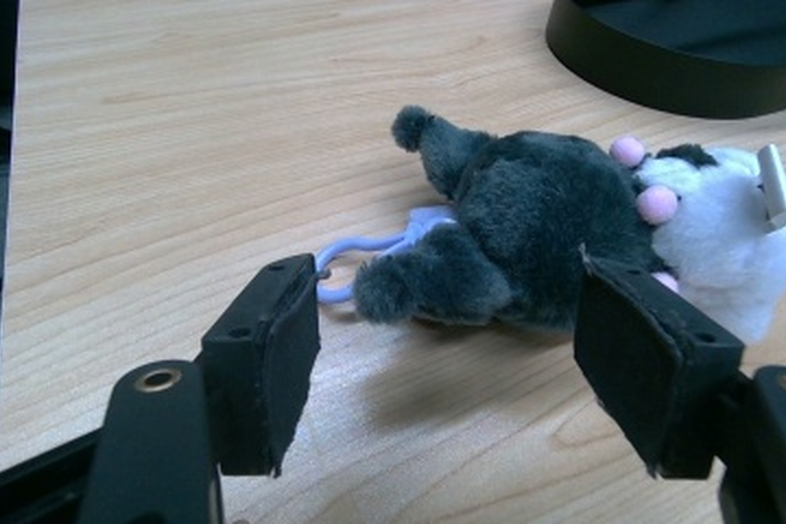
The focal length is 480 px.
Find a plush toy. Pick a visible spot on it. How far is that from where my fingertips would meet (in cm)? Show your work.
Where the fingertips would meet: at (444, 293), depth ~ 11.4 cm
Plush toy: at (721, 201), depth ~ 12.6 cm
Ahead = object depth - fingertip depth = 12.6 - 11.4 = 1.2 cm
Right of the fingertips ~ 7.6 cm
Down from the fingertips ~ -2.4 cm
Straight-line distance = sqrt(ahead**2 + right**2 + down**2) = sqrt(1.2**2 + 7.6**2 + (-2.4)**2) = 8.1 cm
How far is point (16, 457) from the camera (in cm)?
12.1
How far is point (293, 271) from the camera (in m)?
0.09
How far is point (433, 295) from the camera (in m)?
0.12
